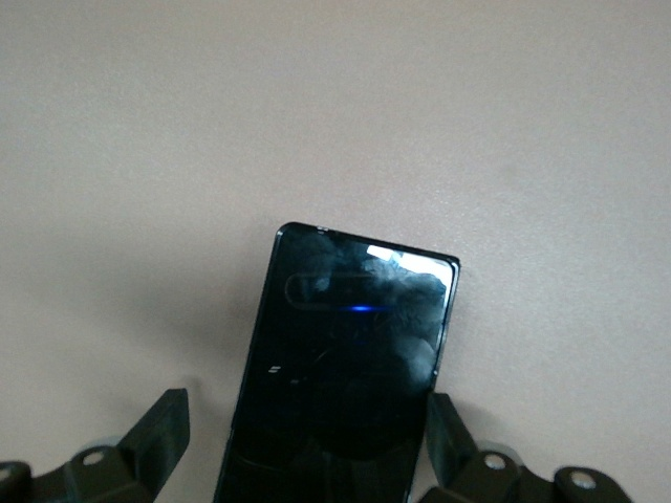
What's the distance from my viewpoint to the phone @ (341, 371) in centimeters?
Answer:
~14.7 centimetres
What lateral offset separates the phone @ (341, 371) from the gripper's fingertips in centimeters?
Answer:
1.2 centimetres right
need the TCP aimed at the phone @ (341, 371), camera frame up or down?
Answer:
Up
